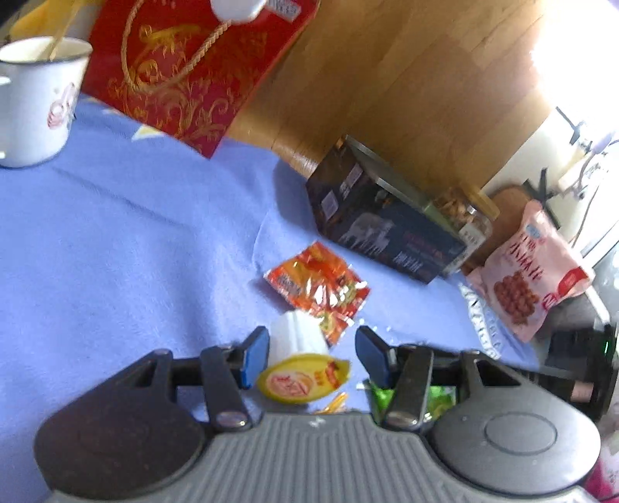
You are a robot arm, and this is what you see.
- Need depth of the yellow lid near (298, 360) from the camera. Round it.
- Approximately 12 centimetres
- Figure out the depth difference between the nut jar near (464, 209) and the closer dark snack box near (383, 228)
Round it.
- Approximately 9 centimetres
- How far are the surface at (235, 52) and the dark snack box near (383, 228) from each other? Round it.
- Approximately 24 centimetres
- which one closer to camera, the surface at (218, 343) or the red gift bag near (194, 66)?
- The surface at (218, 343)
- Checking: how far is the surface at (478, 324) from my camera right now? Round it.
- Approximately 43 centimetres
